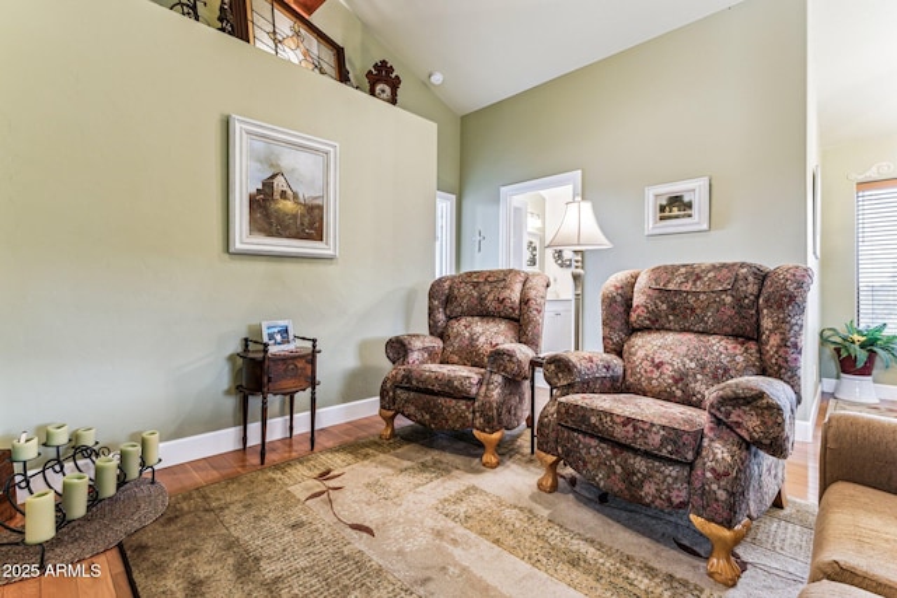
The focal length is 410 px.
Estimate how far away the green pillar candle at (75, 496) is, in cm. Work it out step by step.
Edge pixels: (76, 472), (73, 520)
Physical size ≈ 16.2 cm
Size in pixels = √((76 - 73)² + (520 - 472)²) = 48 px
Depth = focal length · physical size / size in pixels = 410 · 16.2 / 48 = 138.4 cm
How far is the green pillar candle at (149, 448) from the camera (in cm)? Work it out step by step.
Edge pixels: (150, 430), (150, 467)
Physical size ≈ 15.6 cm
Size in pixels = 467 - 430 = 37 px
Depth = focal length · physical size / size in pixels = 410 · 15.6 / 37 = 172.9 cm
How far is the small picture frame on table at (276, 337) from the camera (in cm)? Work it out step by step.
Edge pixels: (261, 336), (294, 336)
Physical size ≈ 20.6 cm
Size in pixels = 294 - 261 = 33 px
Depth = focal length · physical size / size in pixels = 410 · 20.6 / 33 = 255.9 cm
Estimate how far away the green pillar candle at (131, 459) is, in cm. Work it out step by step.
Edge pixels: (130, 441), (130, 481)
Physical size ≈ 16.3 cm
Size in pixels = 481 - 441 = 40 px
Depth = focal length · physical size / size in pixels = 410 · 16.3 / 40 = 167.1 cm
